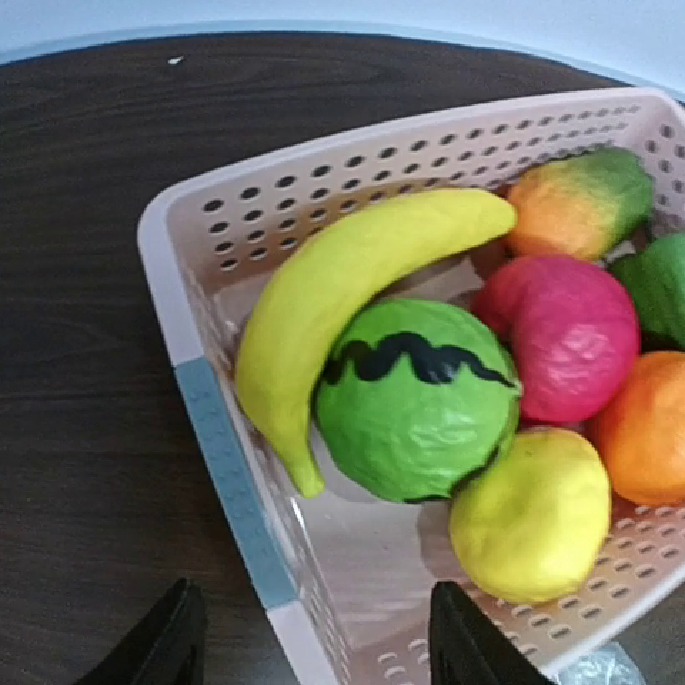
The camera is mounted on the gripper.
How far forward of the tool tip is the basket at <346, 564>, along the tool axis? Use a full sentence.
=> Along the tool axis, the basket at <346, 564> sits beyond the tool tip by 8.8 cm.
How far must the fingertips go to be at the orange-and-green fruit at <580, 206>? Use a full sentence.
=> The gap from the gripper tips to the orange-and-green fruit at <580, 206> is around 21.4 cm.
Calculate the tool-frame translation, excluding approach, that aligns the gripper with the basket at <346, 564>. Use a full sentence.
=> The in-plane displacement from the gripper axis to the basket at <346, 564> amounts to 1.4 cm right and 8.7 cm down.
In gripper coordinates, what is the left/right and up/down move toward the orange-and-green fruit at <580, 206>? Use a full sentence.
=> The in-plane displacement from the gripper axis to the orange-and-green fruit at <580, 206> amounts to 13.0 cm right and 7.1 cm up.
